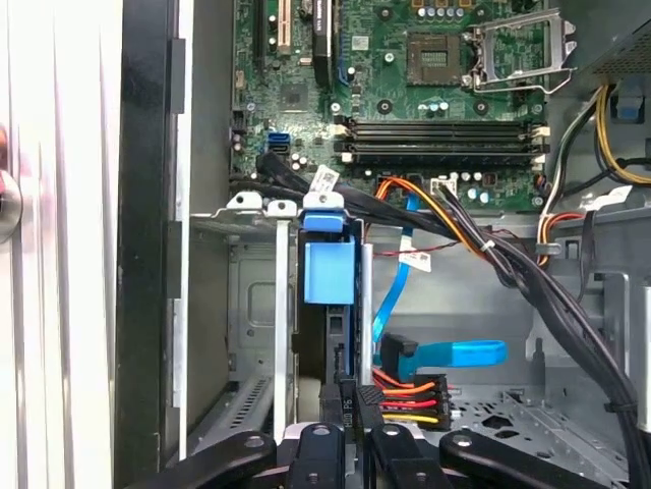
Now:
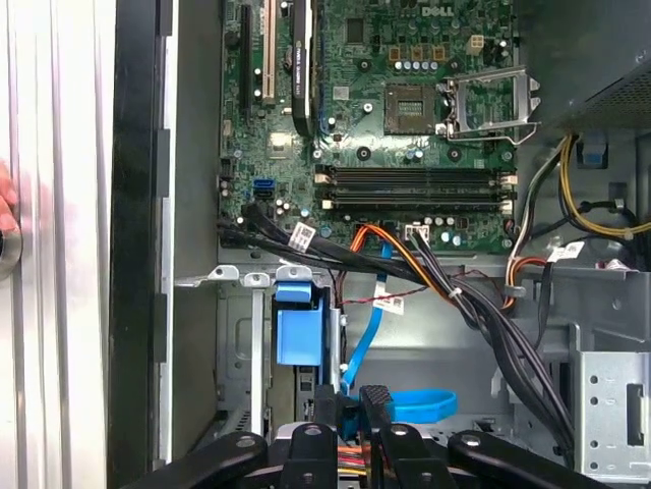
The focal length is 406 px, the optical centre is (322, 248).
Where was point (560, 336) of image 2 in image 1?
[595, 301]
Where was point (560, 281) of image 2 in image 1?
[603, 231]
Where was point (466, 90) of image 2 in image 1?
[493, 39]
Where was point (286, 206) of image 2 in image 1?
[302, 161]
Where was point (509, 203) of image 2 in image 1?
[541, 155]
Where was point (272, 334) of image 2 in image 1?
[298, 272]
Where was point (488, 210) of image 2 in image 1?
[518, 165]
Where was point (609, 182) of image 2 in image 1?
[646, 138]
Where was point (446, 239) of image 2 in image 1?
[472, 196]
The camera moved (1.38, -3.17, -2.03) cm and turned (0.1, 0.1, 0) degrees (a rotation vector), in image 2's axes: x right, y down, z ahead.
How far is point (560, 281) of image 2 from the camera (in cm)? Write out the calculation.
In image 1: (603, 231)
Lens distortion: small
Without the rotation = (603, 231) rotated by (-0.1, -0.1, 0) degrees = (602, 232)
Parallax in y = 232 - 281 = -49 px
Pixels from centre = 232 - 248 = -16 px
Depth = (focal length * move down - pixels from centre * move ahead) / parallax = (406 * (-3.17) - (-16) * (-2.03)) / (-49) = (-1287.02 - 32.48) / (-49) = -1319.5 / (-49) = 26.9 cm
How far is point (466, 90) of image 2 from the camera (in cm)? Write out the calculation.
In image 1: (493, 39)
Lens distortion: small
Without the rotation = (493, 39) rotated by (-0.1, -0.1, 0) degrees = (492, 40)
Parallax in y = 40 - 90 = -50 px
Pixels from centre = 40 - 248 = -208 px
Depth = (focal length * move down - pixels from centre * move ahead) / parallax = (406 * (-3.17) - (-208) * (-2.03)) / (-50) = (-1287.02 - 422.24) / (-50) = -1709.26 / (-50) = 34.2 cm
